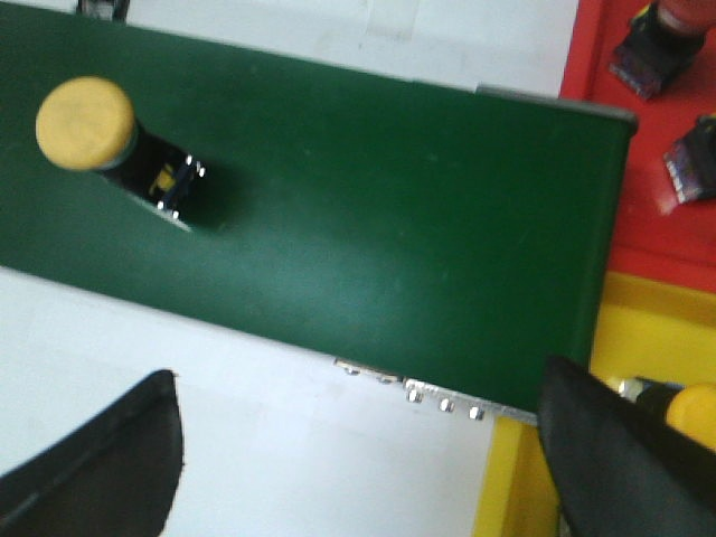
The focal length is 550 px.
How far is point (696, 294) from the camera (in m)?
0.285
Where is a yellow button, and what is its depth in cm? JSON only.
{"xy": [85, 116], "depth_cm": 20.6}
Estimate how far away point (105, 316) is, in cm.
34.3
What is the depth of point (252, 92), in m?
0.287
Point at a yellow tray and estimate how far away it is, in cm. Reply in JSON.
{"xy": [655, 327], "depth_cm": 30.9}
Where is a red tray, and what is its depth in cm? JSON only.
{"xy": [665, 239], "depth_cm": 31.8}
